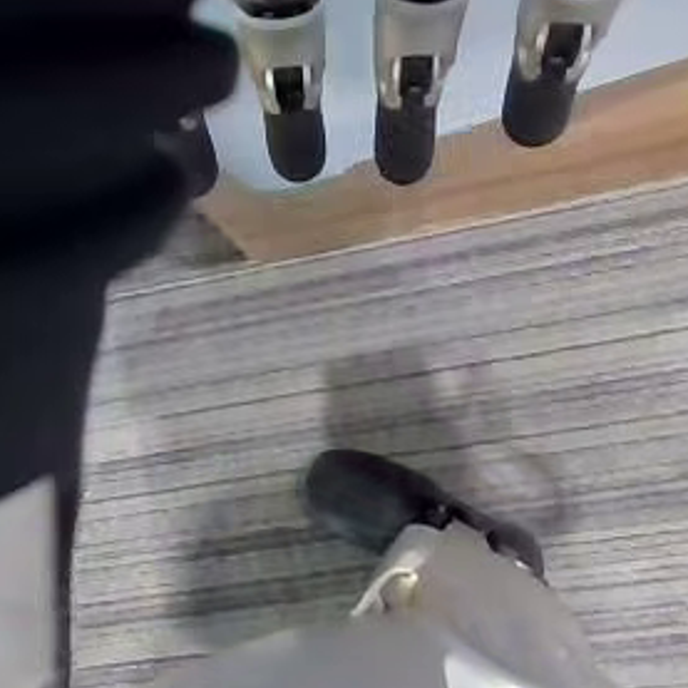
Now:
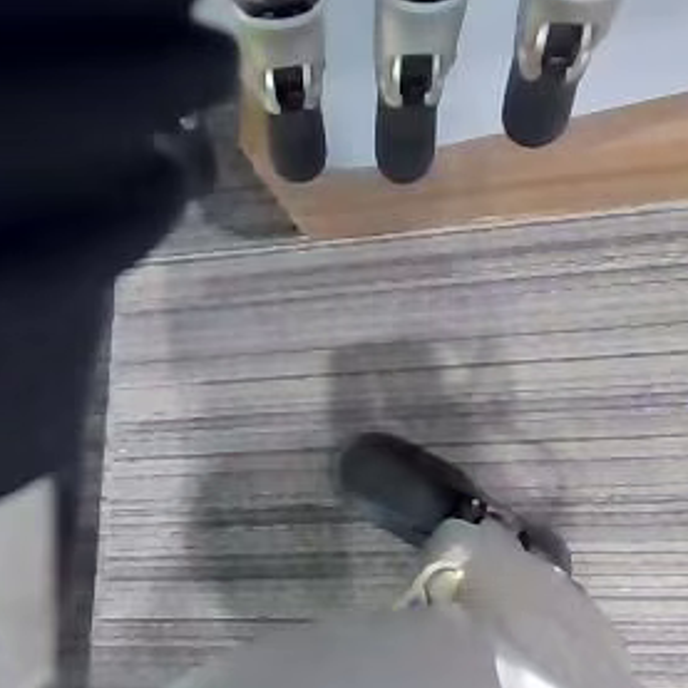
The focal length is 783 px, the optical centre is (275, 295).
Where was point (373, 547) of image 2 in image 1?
[347, 564]
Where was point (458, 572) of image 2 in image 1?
[412, 576]
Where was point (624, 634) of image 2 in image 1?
[598, 623]
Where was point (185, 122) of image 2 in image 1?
on the gripper
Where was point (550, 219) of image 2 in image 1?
[488, 220]
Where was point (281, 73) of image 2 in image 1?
on the gripper
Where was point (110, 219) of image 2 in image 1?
on the gripper
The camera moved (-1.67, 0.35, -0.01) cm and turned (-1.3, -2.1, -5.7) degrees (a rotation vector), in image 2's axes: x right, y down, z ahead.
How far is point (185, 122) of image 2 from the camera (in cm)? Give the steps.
In image 1: it moves with the camera, so can't triangulate
Estimated depth ≈ 7.7 cm
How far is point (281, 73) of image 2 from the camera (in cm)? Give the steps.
In image 1: it moves with the camera, so can't triangulate
Estimated depth ≈ 19.0 cm
